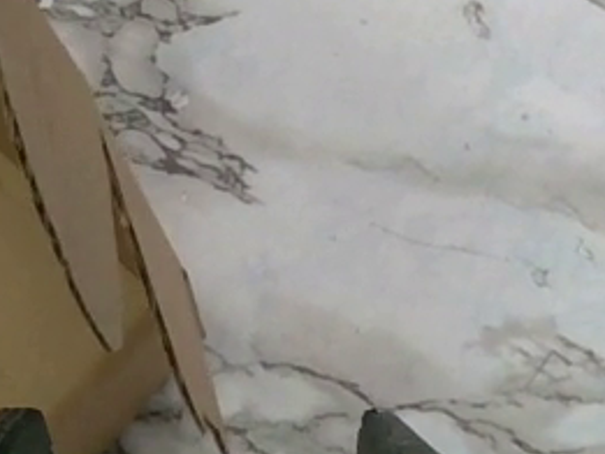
(1) Say the depth of the point at (256, 19). Use millimetres. Number only.
Solution: 299
(2) how far away is the point at (35, 244) from the point at (580, 406)
Use millimetres. Number only.
Solution: 154
(3) What distance separates the point at (436, 3) from the point at (198, 211) in millimetres? Number only.
Solution: 92
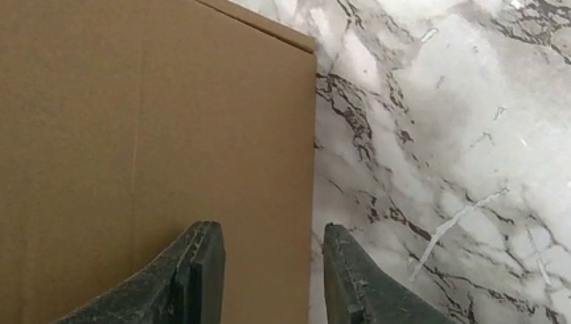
(4) Say the depth of the point at (346, 82). Use millimetres. Number only.
Solution: 205
(5) how far away is the point at (346, 82) from the point at (217, 36)
Use millimetres. Number only.
Solution: 58
(6) What distance separates the point at (103, 109) from the point at (324, 123) in millimetres? Number only.
Solution: 97
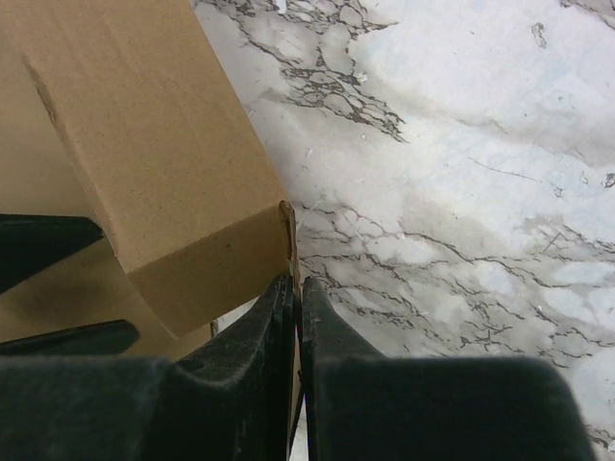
(7) Say the depth of the point at (205, 190). Use millimetres. Number only.
Solution: 118
(8) how far away is the point at (153, 201) from the point at (575, 293)
Use millimetres. Number only.
Solution: 200
(9) What distance separates the point at (237, 327) from the point at (205, 190) in millimetres? Number only.
Solution: 42
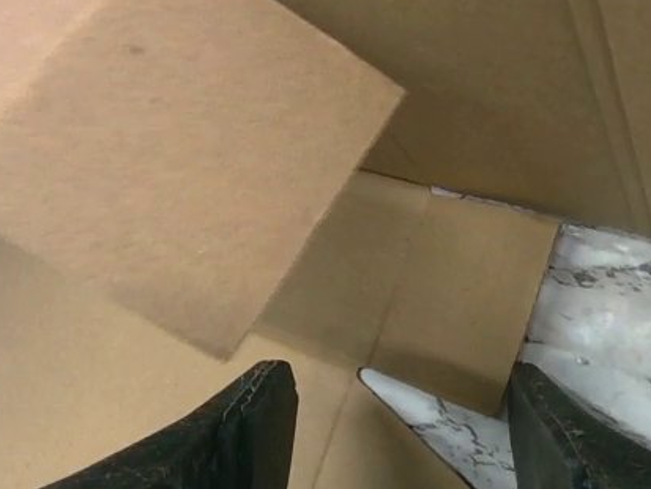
(10) Say the depth of the point at (24, 425). Use millimetres. Number only.
Solution: 226
(11) how far away is the point at (281, 305) from the point at (420, 384)
Use millimetres. Number only.
Solution: 46
(12) What distance separates the point at (101, 5) from the point at (546, 421) in millimetres? Number only.
Solution: 85
